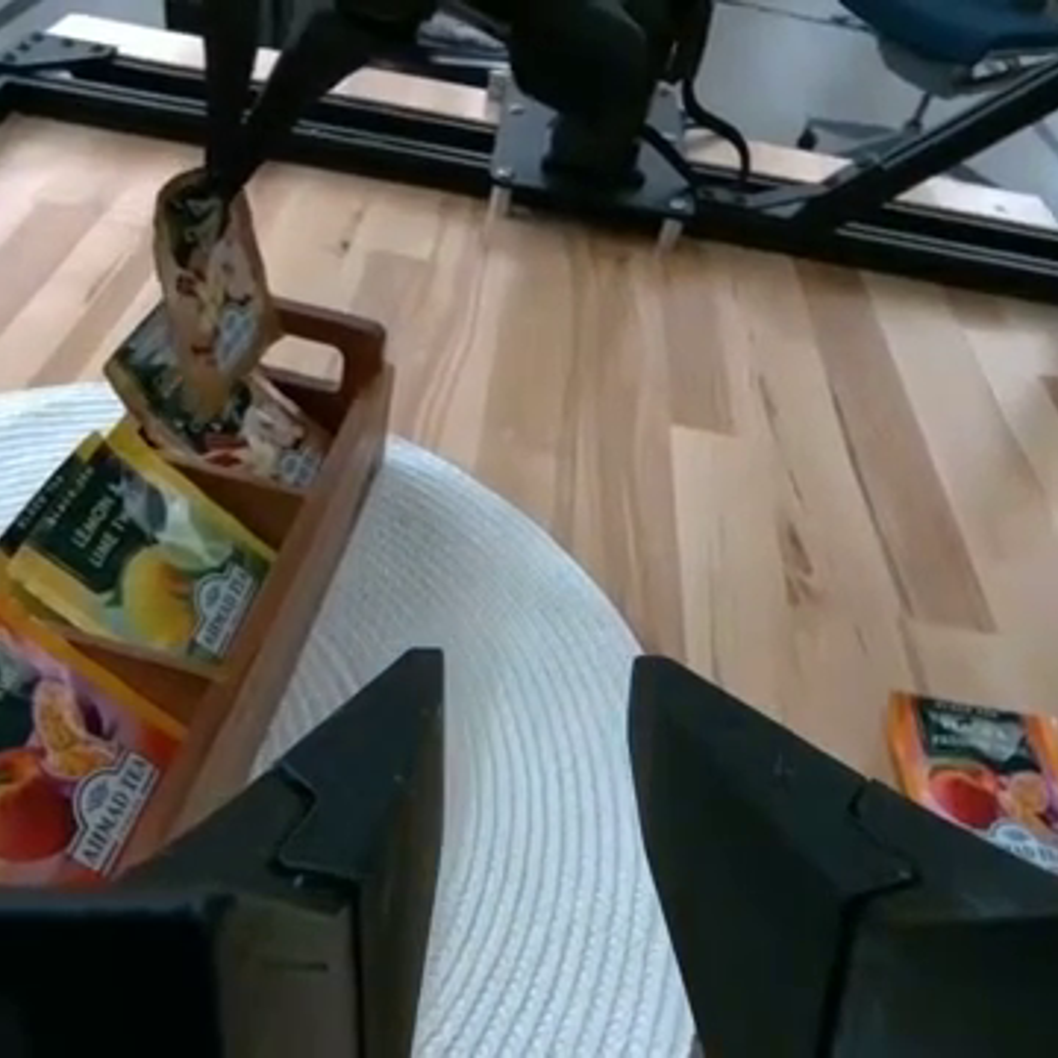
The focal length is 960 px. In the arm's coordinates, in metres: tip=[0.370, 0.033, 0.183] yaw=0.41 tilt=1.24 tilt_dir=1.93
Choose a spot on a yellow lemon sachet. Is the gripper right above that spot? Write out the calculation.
Yellow lemon sachet: pixel (148, 559)
Going straight down, the gripper lands: below the picture
Offset right in the picture ≈ -0.093 m
Offset up in the picture ≈ 0.142 m
Picture right, in the arm's axes = (cos(yaw), sin(yaw)) = (cos(0.41), sin(0.41)) = (0.917, 0.399)
Picture up, in the arm's axes = (-sin(yaw), cos(yaw)) = (-0.399, 0.917)
Move = offset right × picture right + offset up × picture up = -0.093 × (0.917, 0.399) + 0.142 × (-0.399, 0.917) = (-0.142, 0.093) m
Target = tip + move = (0.370, 0.033) + (-0.142, 0.093) = (0.228, 0.126) m
Distance to move = √((-0.142)² + 0.093²) = 0.170 m
Lined up (within 0.02 m)? 0.170 ≥ 0.02, so no
